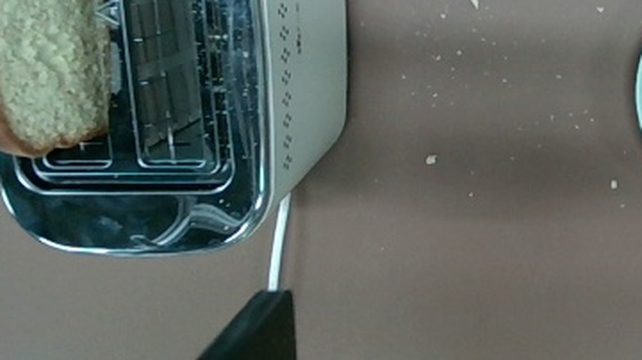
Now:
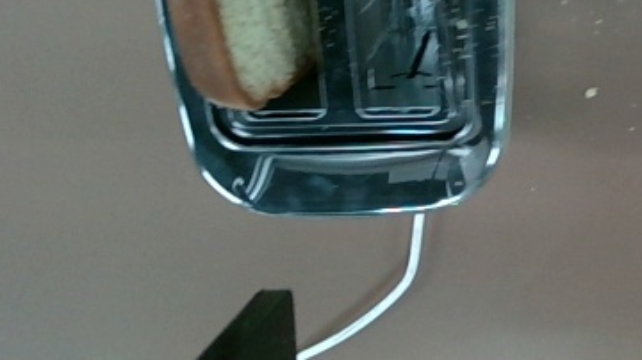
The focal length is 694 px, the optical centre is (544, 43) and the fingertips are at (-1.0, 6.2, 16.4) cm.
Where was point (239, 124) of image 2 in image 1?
[41, 171]
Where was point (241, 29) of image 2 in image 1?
[21, 89]
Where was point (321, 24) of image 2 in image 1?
[108, 88]
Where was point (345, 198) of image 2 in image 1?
[129, 237]
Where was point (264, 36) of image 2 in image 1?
[53, 96]
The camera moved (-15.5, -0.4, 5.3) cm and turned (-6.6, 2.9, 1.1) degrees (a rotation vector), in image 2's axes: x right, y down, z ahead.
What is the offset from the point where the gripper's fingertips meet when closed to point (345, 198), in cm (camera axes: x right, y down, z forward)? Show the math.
In image 1: (129, 237)
Lens distortion: small
Corrected for the turn = (129, 237) rotated by (6.6, -2.9, -1.1) degrees = (95, 166)
Disparity in x = 95 - 345 = -250 px
Pixels from centre = 95 - 544 = -449 px
Depth = (focal length * move right - pixels from centre * move ahead) / disparity = (694 * (-15.5) - (-449) * 5.3) / (-250) = (-10757 - (-2379.7)) / (-250) = -8377.3 / (-250) = 33.5 cm
Right of the camera = (x - centre x) * depth / focal length = (345 - 544) * 33.5 / 694 = -9.6 cm
Down from the camera = (y - centre y) * depth / focal length = (198 - 43) * 33.5 / 694 = 7.5 cm
Offset = (right, down, depth) - fingertips = (-9.6, 7.5, 33.5) - (-1.0, 6.2, 16.4) = (-8.6, 1.3, 17.1) cm
Would the fingertips close on that exact spot? no
